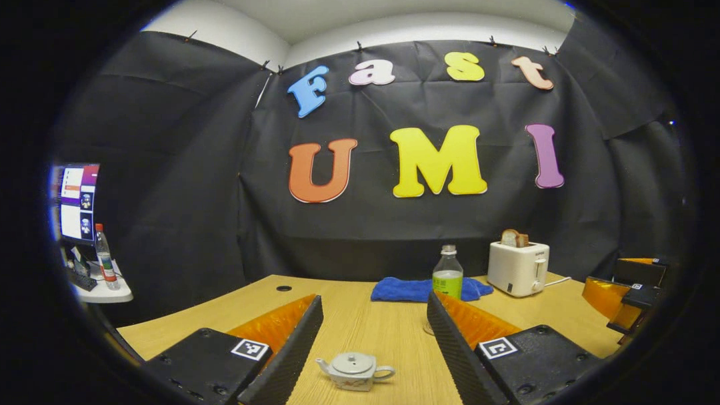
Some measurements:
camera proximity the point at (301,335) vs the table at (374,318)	point at (301,335)
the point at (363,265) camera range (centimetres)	77.5
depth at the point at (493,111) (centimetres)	68.5
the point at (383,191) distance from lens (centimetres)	79.3
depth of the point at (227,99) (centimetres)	87.7
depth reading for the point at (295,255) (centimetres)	86.2
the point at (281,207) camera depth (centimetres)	90.3
